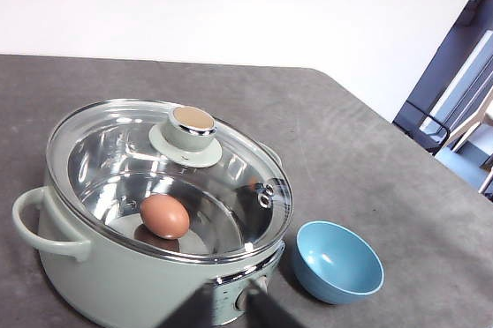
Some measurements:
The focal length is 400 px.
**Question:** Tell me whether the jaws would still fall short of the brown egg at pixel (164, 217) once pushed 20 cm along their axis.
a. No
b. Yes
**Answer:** b

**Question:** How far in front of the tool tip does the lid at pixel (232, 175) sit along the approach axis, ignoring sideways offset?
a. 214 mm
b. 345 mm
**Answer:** b

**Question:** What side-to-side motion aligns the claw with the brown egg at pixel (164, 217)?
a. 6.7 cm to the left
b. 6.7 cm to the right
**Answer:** a

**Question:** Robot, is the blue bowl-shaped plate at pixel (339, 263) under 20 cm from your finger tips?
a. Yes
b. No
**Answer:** b

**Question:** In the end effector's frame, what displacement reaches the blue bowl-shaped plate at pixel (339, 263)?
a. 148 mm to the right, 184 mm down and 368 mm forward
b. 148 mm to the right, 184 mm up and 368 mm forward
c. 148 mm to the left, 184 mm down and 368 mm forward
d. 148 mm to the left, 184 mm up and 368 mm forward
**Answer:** a

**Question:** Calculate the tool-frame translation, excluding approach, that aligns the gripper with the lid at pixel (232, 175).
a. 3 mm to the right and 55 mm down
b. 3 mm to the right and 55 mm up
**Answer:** a

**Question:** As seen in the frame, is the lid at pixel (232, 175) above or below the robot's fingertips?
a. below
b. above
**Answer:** b

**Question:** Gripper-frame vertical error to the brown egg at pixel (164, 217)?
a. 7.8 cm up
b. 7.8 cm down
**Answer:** b

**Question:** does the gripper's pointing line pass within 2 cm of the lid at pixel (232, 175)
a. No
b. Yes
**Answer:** a

